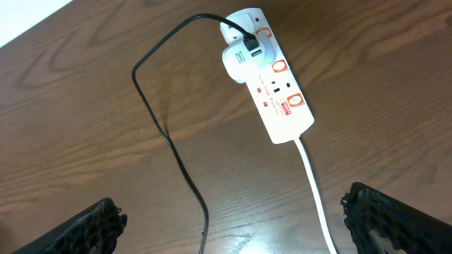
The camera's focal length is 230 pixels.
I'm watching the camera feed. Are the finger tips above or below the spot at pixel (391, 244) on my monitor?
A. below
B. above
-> B
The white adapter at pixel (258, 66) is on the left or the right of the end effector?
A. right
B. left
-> A
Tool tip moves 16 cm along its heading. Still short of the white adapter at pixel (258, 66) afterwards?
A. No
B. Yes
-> B
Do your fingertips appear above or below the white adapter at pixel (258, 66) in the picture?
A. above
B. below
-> B
